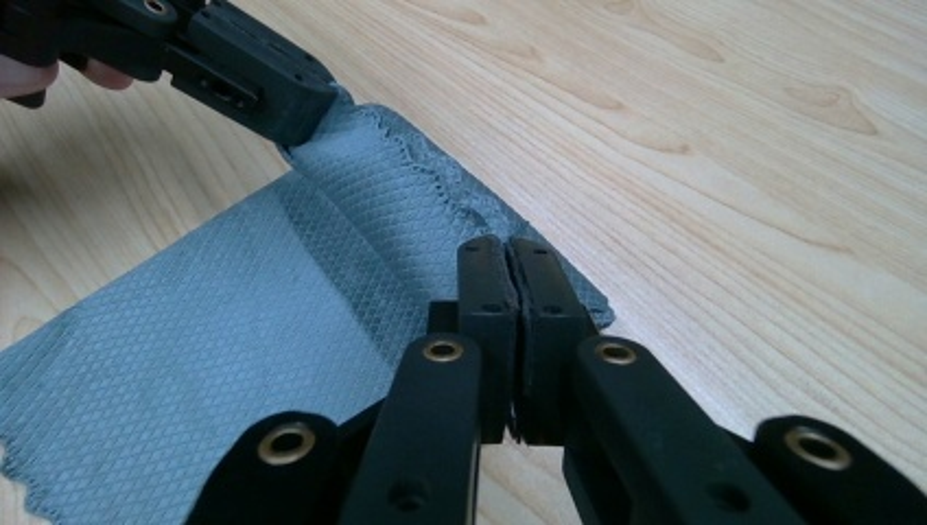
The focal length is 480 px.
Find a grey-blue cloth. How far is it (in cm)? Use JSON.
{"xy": [259, 324], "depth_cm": 15.4}
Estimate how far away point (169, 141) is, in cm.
20.0
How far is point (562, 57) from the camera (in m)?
0.217
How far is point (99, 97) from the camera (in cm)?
21.5
